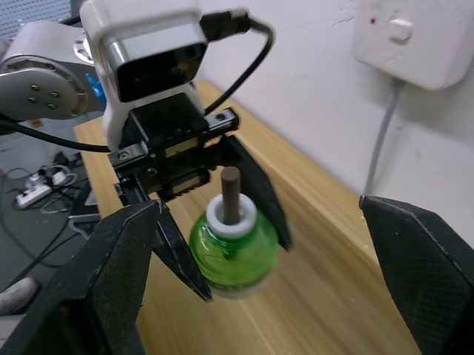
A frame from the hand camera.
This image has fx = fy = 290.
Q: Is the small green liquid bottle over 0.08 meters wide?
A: no
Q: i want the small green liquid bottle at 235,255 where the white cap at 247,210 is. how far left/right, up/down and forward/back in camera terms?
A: 0.006 meters to the right, 0.020 meters up, 0.006 meters forward
